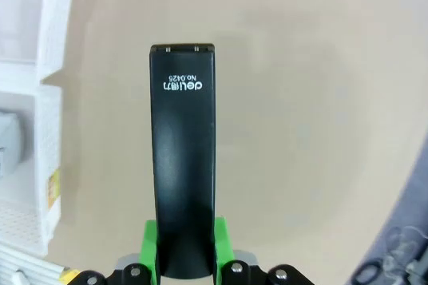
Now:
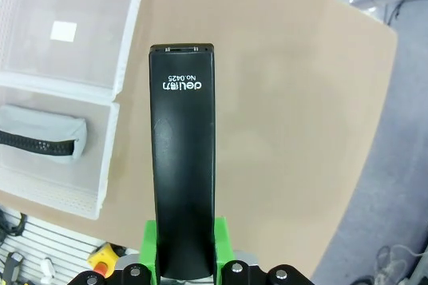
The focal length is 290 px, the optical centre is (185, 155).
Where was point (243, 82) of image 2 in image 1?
[249, 47]
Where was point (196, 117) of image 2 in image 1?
moved
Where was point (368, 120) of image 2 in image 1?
[421, 105]
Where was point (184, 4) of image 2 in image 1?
out of view
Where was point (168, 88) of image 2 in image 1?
moved
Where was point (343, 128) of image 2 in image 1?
[391, 117]
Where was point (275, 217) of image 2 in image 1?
[293, 238]
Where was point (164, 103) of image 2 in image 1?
moved
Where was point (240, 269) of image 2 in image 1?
on the gripper
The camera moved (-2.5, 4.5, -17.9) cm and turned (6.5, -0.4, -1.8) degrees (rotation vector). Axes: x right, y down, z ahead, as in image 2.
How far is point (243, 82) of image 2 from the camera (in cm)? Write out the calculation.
In image 1: (249, 47)
Lens distortion: too large to triangulate
Depth: about 48.5 cm
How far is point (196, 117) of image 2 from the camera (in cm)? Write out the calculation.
In image 1: it moved, so can't triangulate
Depth: about 11.3 cm
